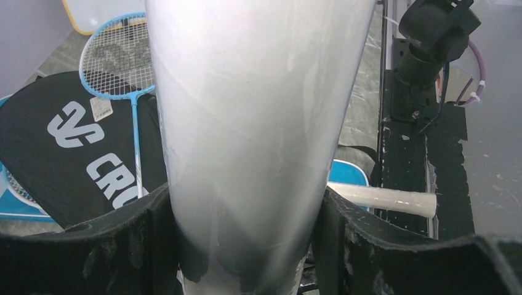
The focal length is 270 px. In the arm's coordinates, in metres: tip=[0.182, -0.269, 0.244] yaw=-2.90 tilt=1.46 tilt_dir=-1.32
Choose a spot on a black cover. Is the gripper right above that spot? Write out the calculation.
Black cover: pixel (48, 166)
Spot straight below the gripper: (267, 256)
Offset right in the picture: about -0.338 m
Offset up in the picture: about 0.126 m
Picture right, in the arm's axes = (cos(yaw), sin(yaw)) = (cos(-2.90), sin(-2.90)) = (-0.971, -0.239)
Picture up, in the arm's axes = (-sin(yaw), cos(yaw)) = (0.239, -0.971)
Move = offset right * picture right + offset up * picture up = -0.338 * (-0.971, -0.239) + 0.126 * (0.239, -0.971) = (0.358, -0.042) m
Goal = tip + move = (0.182, -0.269) + (0.358, -0.042) = (0.540, -0.311) m
Distance to move = sqrt(0.358^2 + (-0.042)^2) = 0.360 m
Lined up (within 0.02 m)? 0.360 >= 0.02, so no
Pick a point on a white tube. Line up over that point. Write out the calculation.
White tube: pixel (408, 202)
Spot straight below the gripper: (267, 256)
Offset right in the picture: about 0.173 m
Offset up in the picture: about 0.055 m
Picture right, in the arm's axes = (cos(yaw), sin(yaw)) = (cos(-2.90), sin(-2.90)) = (-0.971, -0.239)
Picture up, in the arm's axes = (-sin(yaw), cos(yaw)) = (0.239, -0.971)
Move = offset right * picture right + offset up * picture up = 0.173 * (-0.971, -0.239) + 0.055 * (0.239, -0.971) = (-0.155, -0.095) m
Goal = tip + move = (0.182, -0.269) + (-0.155, -0.095) = (0.027, -0.364) m
Distance to move = sqrt((-0.155)^2 + (-0.095)^2) = 0.182 m
Lined up before moving (within 0.02 m)? 0.182 >= 0.02, so no
